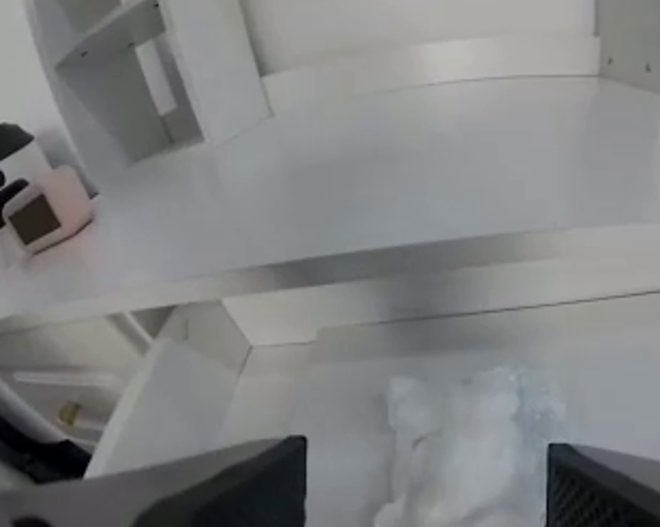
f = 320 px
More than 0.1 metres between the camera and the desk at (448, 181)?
Yep.

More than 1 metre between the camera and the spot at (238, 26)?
Nope.

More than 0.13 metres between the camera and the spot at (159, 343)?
Yep.

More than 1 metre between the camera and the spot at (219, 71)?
Nope.

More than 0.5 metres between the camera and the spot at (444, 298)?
Nope.

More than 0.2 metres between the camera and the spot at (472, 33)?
Yep.

